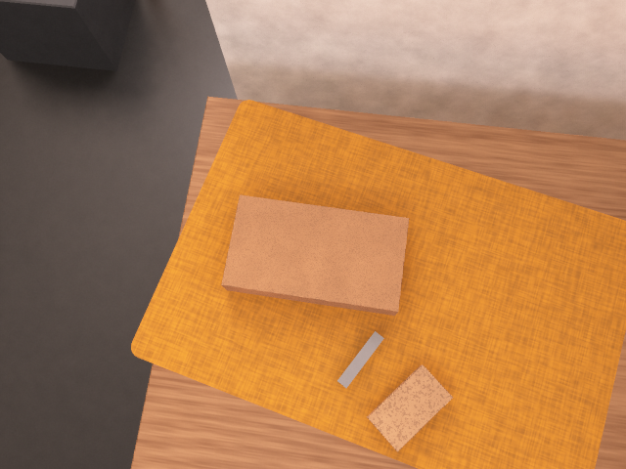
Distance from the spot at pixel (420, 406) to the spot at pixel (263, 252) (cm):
30
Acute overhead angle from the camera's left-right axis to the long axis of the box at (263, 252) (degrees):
9
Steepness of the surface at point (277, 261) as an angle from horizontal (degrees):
0
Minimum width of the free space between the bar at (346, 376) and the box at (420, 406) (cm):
5
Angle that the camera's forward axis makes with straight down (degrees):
16
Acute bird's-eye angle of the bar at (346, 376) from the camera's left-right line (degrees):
51
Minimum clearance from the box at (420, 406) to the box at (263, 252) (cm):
8
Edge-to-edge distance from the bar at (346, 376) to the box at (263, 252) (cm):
3
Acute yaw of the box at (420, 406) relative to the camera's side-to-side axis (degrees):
42
